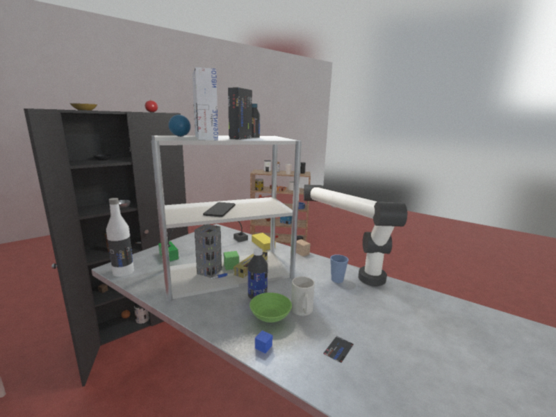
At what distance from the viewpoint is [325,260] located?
1332 millimetres

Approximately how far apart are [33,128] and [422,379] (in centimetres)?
164.9

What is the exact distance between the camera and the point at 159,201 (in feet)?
2.981

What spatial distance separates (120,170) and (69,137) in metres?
0.327

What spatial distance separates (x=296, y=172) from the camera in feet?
3.462

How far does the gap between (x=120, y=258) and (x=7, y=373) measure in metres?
1.326

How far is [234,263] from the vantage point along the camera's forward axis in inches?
47.38

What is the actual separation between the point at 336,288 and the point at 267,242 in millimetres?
431

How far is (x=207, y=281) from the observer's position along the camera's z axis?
1115 millimetres

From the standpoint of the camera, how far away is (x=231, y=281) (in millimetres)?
1120

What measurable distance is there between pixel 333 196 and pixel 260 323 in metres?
0.614

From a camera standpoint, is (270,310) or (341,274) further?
(341,274)

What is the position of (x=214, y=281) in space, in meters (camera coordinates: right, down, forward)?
(-0.238, 0.274, 1.116)

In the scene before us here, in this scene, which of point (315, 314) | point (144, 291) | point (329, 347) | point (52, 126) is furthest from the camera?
point (52, 126)

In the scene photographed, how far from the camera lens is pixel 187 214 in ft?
3.439

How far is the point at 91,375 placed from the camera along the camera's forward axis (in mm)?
1702

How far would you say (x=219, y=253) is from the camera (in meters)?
1.173

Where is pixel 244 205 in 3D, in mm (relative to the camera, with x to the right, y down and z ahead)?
(-130, -12, 1174)

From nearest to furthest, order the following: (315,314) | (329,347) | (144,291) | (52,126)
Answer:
(329,347) → (315,314) → (144,291) → (52,126)

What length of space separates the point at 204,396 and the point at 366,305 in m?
1.126

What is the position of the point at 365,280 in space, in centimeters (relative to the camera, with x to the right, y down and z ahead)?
(33.6, 27.7, 114.9)

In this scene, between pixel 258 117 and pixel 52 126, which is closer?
pixel 258 117
